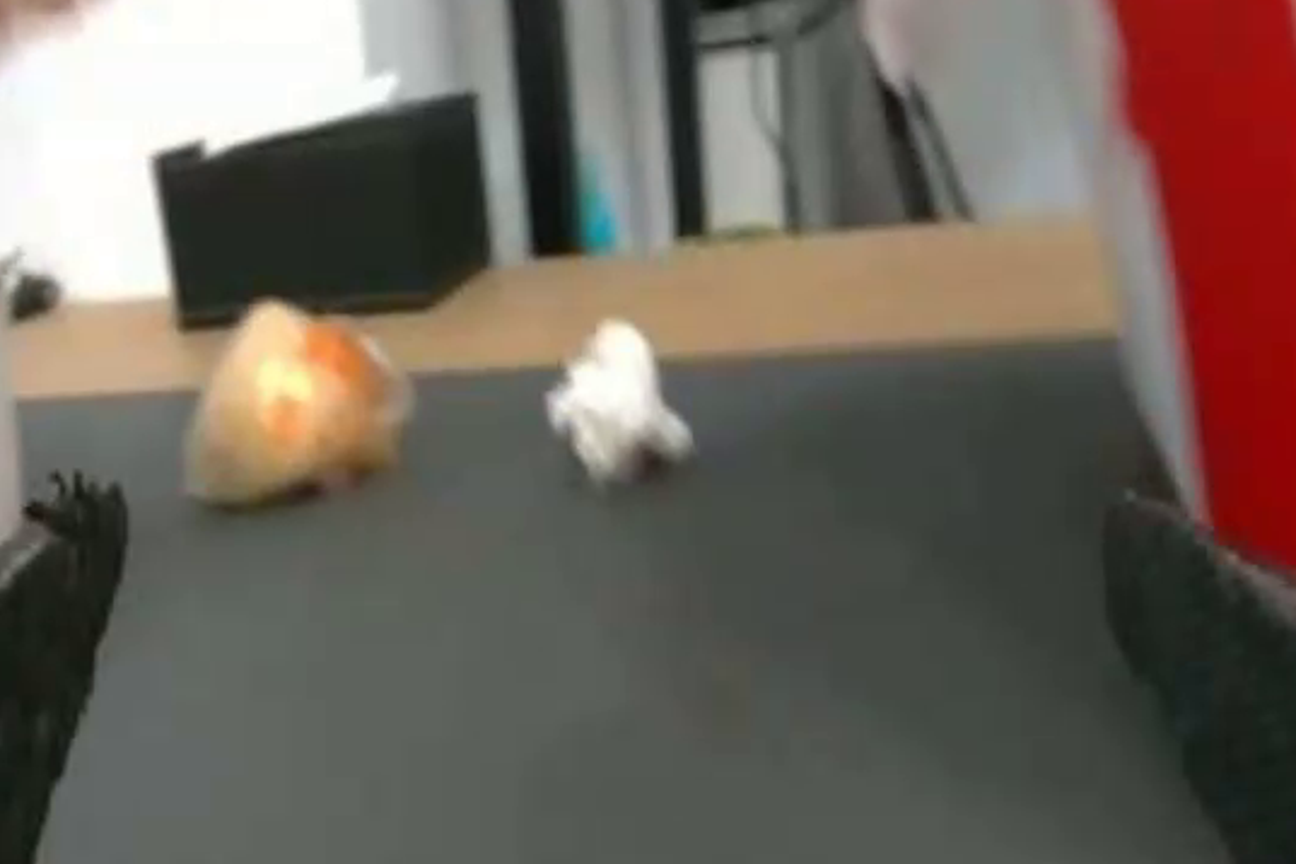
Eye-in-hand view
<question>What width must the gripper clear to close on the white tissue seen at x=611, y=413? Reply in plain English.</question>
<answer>A grasp on the white tissue seen at x=611, y=413 requires a jaw opening of about 0.042 m.</answer>
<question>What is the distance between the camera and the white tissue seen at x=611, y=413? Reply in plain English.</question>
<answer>From where the picture was taken, the white tissue seen at x=611, y=413 is about 0.452 m away.</answer>
